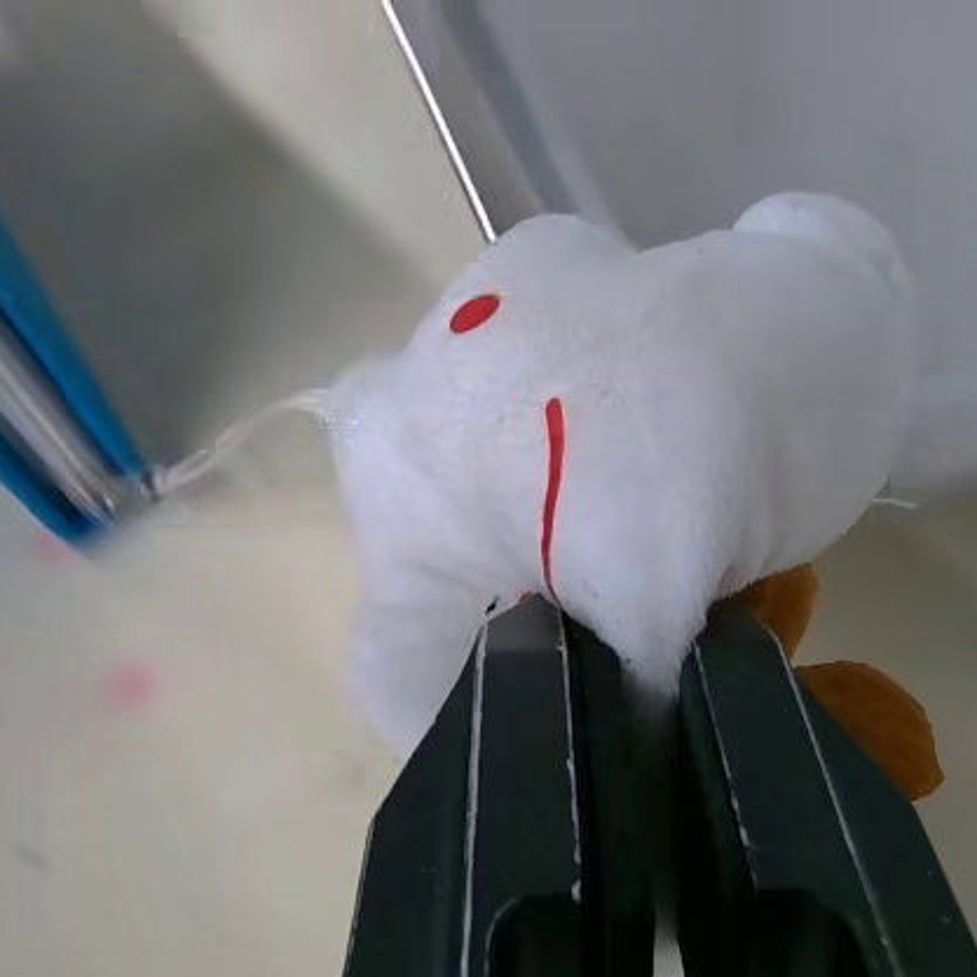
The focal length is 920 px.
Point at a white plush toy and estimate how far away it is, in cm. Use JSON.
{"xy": [645, 458], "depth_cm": 7.9}
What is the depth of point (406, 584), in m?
0.105
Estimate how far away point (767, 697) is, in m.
0.069
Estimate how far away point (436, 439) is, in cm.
9.5
